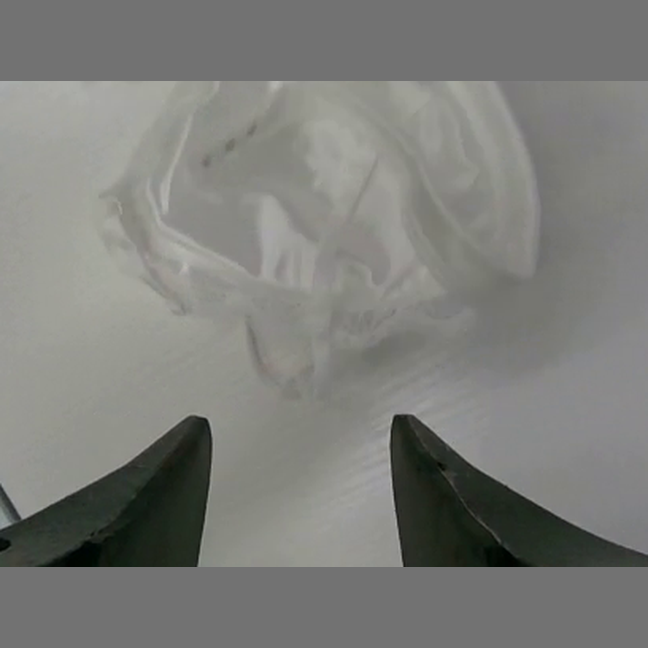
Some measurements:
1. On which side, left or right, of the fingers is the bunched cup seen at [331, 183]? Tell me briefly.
Right, judging by the image.
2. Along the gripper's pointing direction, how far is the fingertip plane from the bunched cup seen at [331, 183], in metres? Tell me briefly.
0.135 m more.
